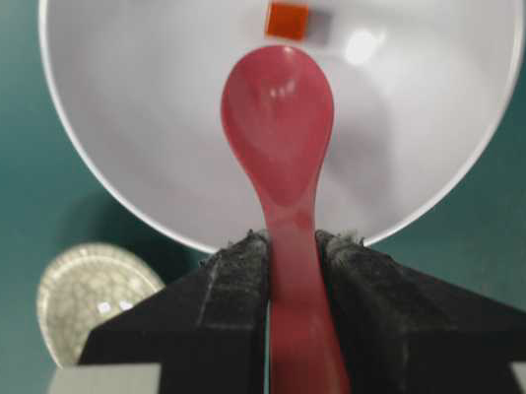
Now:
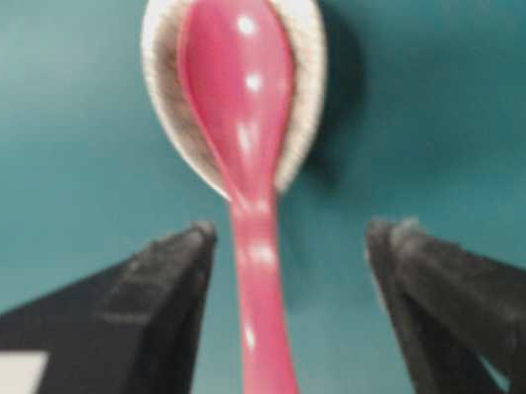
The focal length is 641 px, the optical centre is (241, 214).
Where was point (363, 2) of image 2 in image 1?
hidden
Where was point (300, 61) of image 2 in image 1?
hidden
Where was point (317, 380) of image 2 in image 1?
out of view
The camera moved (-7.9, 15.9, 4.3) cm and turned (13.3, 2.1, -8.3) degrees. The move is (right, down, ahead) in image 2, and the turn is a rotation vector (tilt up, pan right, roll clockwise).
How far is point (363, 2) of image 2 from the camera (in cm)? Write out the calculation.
Same point in image 1: hidden, so can't triangulate
Depth ≈ 24.5 cm
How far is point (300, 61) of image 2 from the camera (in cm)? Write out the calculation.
Same point in image 1: hidden, so can't triangulate
Depth ≈ 22.9 cm
